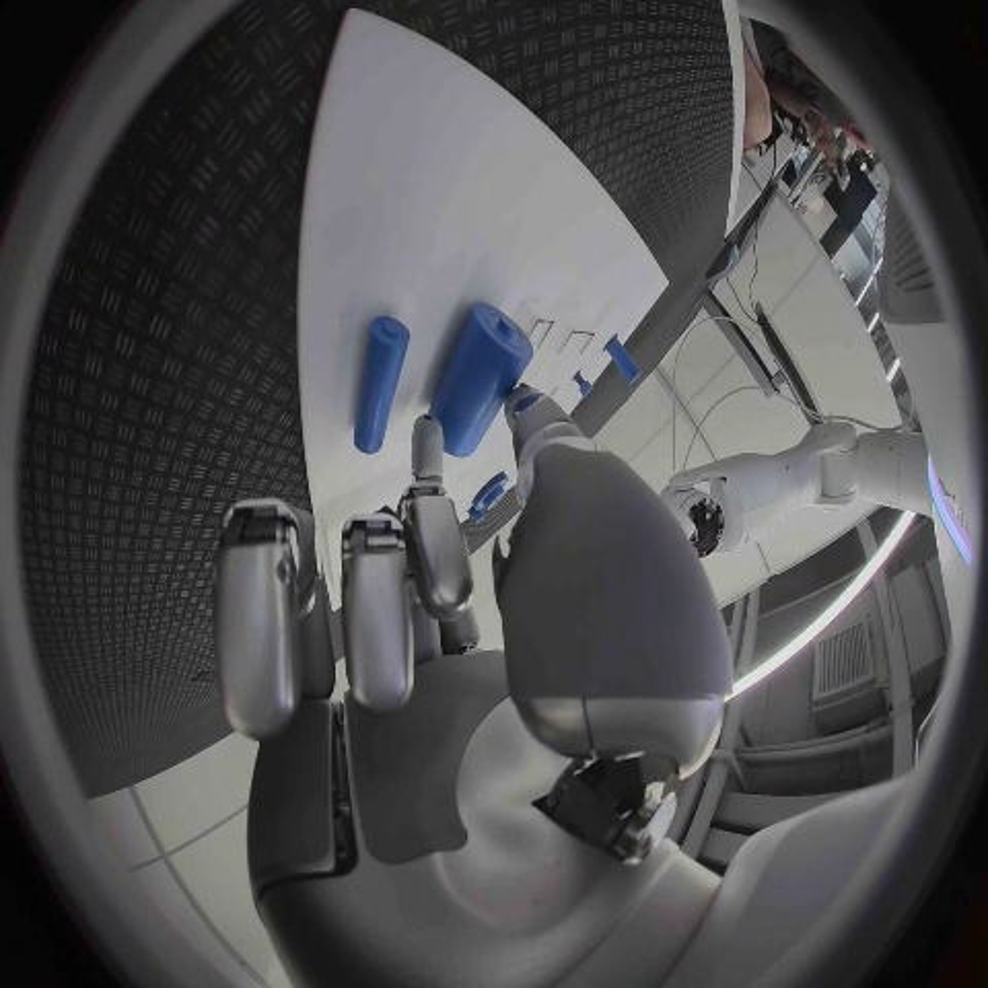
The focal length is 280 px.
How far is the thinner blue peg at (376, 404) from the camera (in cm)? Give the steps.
Physical span ≈ 4.7 cm
Edges: (367, 454), (392, 318)
Span in the image = √((392 − 367)² + (454 − 318)²) = 138 px
Distance from the camera = focal length × physical span / span in the image = 280 × 4.7 / 138 = 9.5 cm
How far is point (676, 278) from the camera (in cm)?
30.2
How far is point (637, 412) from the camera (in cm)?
173.6
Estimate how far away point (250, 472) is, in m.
0.092
